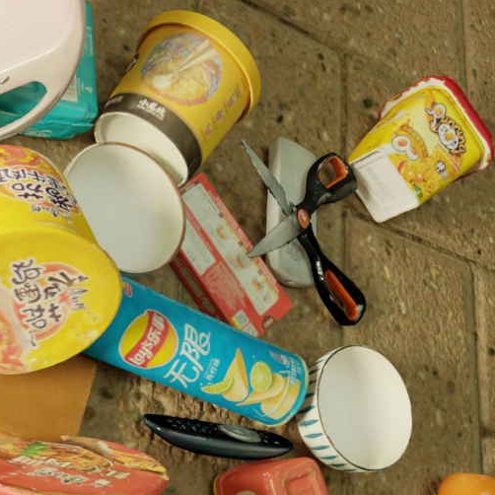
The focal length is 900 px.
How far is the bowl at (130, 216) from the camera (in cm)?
75.1
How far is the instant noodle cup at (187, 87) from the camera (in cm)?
78.9
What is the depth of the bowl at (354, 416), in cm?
83.6
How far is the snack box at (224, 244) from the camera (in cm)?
82.5
